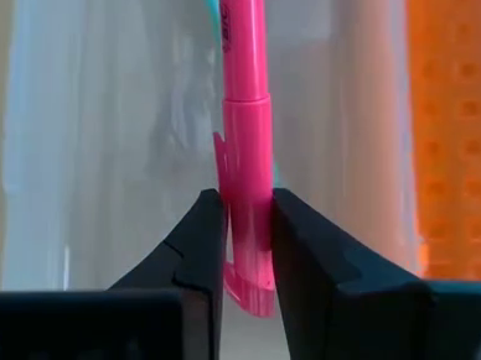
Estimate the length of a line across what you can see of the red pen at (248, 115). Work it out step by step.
Actual span ≈ 1.1 cm
Edge pixels: (224, 115), (271, 115)
Span in pixels = 271 − 224 = 47 px
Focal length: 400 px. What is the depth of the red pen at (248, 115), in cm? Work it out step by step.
Depth = focal length × actual span / span in pixels = 400 × 1.1 / 47 = 9.4 cm
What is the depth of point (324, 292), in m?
0.062
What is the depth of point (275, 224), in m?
0.088
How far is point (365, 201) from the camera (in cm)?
16.6
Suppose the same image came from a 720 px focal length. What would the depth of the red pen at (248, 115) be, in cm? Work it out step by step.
Depth = focal length × actual span / span in pixels = 720 × 1.1 / 47 = 16.9 cm
